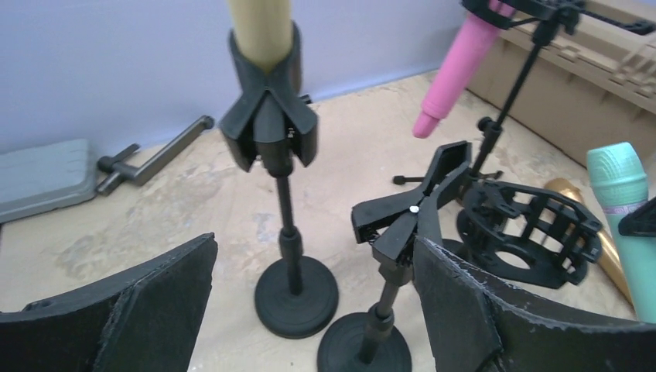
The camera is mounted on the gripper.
Question: hey, could you tell me where the pink microphone is compared to the gripper's fingertips? i'd like x, y, z in mm, with the camera's axes being x right, y up, z backward.
Answer: [140, 163, -153]

